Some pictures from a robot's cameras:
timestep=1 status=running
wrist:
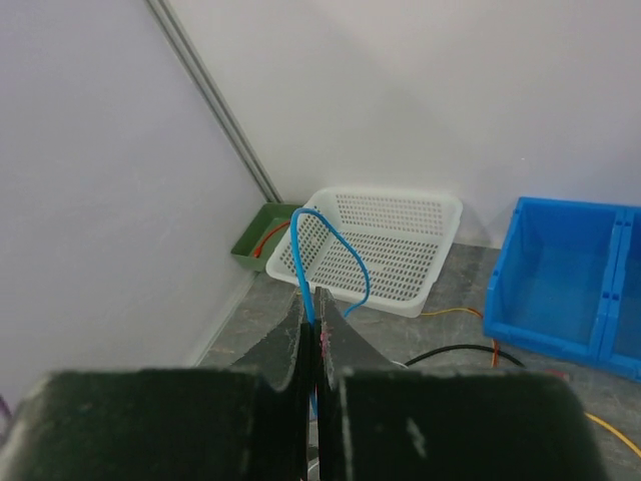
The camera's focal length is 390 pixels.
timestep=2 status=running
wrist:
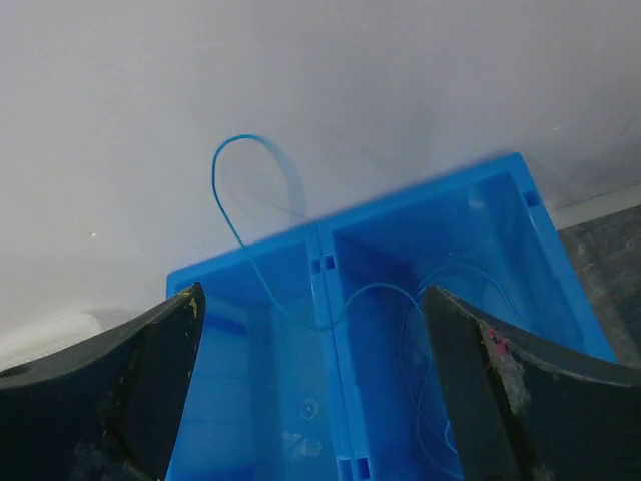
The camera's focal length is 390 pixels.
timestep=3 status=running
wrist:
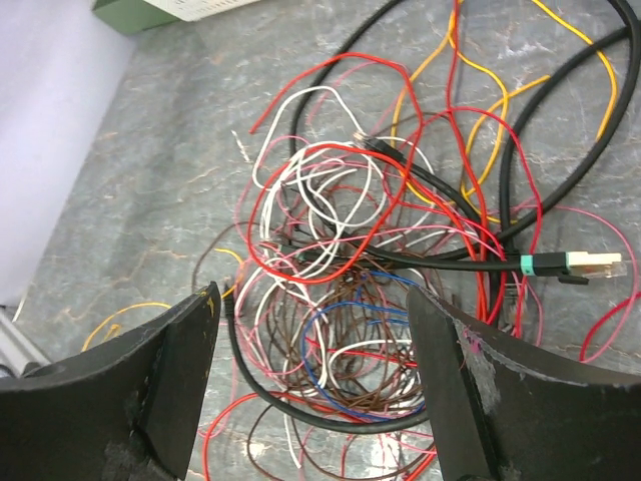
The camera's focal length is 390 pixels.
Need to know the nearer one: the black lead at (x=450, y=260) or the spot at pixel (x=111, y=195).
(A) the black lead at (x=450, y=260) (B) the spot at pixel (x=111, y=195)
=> (A)
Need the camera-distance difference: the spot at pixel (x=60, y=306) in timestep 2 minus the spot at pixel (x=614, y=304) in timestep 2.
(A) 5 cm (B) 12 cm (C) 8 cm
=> (C)
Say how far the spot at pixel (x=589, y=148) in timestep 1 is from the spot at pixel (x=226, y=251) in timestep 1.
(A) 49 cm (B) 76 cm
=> (B)
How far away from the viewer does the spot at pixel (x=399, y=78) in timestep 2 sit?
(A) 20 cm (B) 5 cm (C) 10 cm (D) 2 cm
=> (A)
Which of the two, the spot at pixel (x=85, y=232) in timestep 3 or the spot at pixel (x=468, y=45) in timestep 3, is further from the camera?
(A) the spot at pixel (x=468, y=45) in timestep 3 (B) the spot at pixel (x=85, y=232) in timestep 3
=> (B)
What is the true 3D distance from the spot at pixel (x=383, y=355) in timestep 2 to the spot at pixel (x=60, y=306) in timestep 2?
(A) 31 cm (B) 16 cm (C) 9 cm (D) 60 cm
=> (A)
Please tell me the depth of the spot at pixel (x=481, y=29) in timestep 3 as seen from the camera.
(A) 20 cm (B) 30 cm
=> (B)
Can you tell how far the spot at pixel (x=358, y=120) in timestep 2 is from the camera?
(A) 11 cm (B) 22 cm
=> (B)
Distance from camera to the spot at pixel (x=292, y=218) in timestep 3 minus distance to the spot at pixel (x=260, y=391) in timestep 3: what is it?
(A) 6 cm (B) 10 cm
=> (A)
